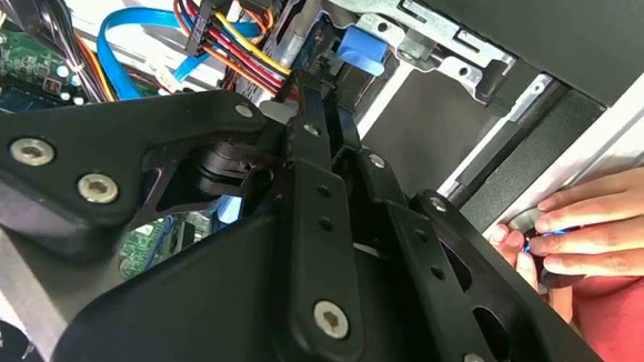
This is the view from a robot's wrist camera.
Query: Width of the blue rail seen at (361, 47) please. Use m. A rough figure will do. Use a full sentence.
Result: The blue rail seen at (361, 47) has a width of 0.01 m.
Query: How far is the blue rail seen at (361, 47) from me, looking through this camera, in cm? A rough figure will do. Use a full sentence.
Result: The blue rail seen at (361, 47) lies at roughly 15 cm from the camera.
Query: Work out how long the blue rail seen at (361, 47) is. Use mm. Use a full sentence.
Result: The real-world length of the blue rail seen at (361, 47) comes to approximately 17 mm.
